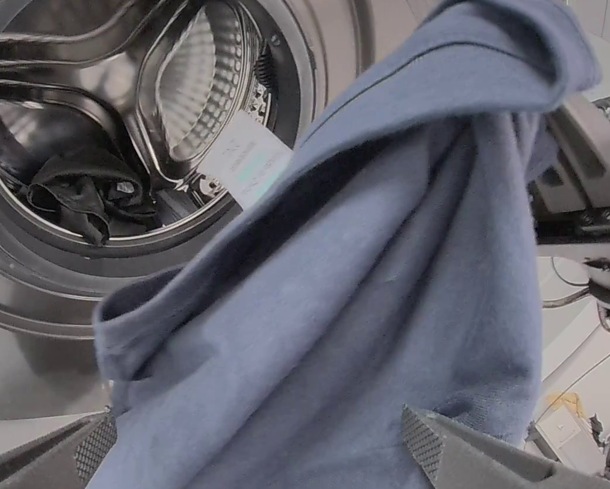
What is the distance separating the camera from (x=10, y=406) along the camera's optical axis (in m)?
0.258

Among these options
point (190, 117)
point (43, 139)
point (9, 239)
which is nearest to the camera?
point (9, 239)

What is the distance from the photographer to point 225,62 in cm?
48.9

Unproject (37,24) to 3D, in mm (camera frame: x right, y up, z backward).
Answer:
(-344, 311, -259)

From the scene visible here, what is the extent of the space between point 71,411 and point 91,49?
1.802 ft

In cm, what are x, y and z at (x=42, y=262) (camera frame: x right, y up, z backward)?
(-22.8, -1.3, -20.6)

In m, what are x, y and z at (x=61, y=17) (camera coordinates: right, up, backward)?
(-0.313, 0.319, -0.273)

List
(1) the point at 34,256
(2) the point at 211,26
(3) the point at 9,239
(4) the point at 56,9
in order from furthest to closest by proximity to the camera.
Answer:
(2) the point at 211,26 > (4) the point at 56,9 > (1) the point at 34,256 > (3) the point at 9,239

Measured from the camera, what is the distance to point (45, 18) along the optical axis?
26.1 cm

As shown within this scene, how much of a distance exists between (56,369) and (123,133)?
37.6 centimetres

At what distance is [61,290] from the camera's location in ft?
0.757

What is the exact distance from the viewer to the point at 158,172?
0.528 meters

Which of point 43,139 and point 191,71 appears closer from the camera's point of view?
point 43,139

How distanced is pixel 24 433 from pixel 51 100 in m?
0.508

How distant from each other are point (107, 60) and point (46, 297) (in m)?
0.342

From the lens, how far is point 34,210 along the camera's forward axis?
0.248m

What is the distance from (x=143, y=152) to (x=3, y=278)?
0.354 meters

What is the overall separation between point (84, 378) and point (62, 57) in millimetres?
452

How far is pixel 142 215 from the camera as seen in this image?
39.8 centimetres

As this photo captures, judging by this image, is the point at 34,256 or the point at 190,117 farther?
the point at 190,117

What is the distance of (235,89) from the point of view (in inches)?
20.80

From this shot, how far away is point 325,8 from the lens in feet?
0.748

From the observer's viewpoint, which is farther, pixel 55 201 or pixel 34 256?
pixel 55 201
